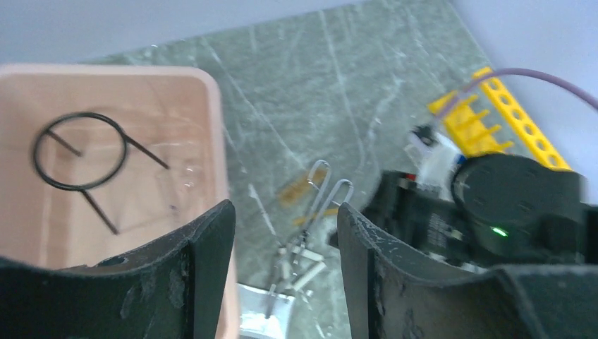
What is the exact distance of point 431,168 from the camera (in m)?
0.310

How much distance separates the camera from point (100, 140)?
0.413m

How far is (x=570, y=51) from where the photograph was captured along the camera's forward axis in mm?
588

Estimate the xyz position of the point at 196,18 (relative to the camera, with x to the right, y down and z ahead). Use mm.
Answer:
(-162, -243, 482)

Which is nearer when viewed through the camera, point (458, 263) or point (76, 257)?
point (458, 263)

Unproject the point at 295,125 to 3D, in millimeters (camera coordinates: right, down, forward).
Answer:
(-5, -76, 505)

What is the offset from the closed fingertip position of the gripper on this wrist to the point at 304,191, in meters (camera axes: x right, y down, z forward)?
(0.015, 0.013, 0.322)

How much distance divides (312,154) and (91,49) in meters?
0.364

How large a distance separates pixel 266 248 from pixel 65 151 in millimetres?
296

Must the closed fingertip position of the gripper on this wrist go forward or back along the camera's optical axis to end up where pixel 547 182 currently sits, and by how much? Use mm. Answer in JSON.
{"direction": "forward", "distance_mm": 52}

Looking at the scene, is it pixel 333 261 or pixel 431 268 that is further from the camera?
pixel 333 261

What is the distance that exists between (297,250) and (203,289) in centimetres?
34.7

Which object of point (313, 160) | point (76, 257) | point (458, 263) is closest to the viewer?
point (458, 263)

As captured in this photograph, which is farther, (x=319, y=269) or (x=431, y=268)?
(x=319, y=269)

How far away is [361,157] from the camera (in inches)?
20.33

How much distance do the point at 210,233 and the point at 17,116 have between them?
1.127 ft

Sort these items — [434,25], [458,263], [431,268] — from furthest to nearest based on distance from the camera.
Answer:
[434,25] > [458,263] > [431,268]

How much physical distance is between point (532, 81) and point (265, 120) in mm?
607

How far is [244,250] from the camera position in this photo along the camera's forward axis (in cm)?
42.3

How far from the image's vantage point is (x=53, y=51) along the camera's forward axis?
42.0 cm

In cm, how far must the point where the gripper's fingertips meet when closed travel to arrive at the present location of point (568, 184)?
18.8

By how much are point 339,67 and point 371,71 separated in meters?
0.067

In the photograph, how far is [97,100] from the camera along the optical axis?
34.0 centimetres

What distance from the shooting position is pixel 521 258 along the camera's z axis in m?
0.233

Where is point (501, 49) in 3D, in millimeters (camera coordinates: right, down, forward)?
(469, -282, 695)

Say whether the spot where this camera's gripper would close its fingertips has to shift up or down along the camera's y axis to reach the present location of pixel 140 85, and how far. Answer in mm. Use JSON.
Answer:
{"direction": "up", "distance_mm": 110}

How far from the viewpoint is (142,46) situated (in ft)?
1.573
